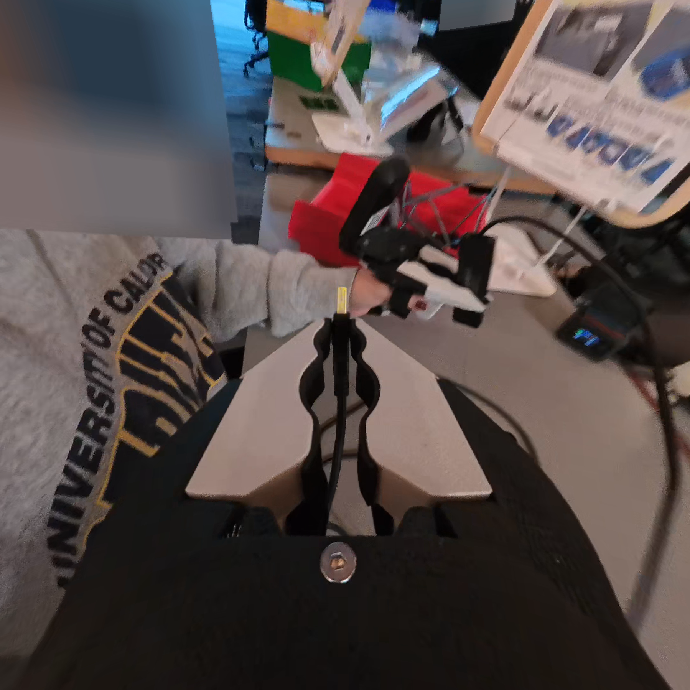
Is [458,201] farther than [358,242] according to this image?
Yes

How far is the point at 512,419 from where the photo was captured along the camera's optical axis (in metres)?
0.41

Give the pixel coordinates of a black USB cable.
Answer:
(338, 438)

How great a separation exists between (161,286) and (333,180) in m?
0.44

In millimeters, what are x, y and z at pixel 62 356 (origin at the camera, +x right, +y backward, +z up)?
(-188, -204, -7)

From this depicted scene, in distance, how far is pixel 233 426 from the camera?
0.08 metres

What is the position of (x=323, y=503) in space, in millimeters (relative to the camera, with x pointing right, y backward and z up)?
(-21, -310, -160)

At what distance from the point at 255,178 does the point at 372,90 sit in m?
1.32

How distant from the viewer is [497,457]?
2.82 inches

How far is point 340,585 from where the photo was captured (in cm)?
4.7

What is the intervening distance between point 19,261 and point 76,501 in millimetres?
158

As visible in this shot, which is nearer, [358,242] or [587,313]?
[358,242]

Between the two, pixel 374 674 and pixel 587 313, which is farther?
pixel 587 313

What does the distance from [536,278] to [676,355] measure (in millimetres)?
242

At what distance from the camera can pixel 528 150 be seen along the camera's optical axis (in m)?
0.51

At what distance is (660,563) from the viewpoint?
0.33 m

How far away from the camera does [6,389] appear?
0.17 meters

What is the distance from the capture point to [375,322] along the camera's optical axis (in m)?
0.48
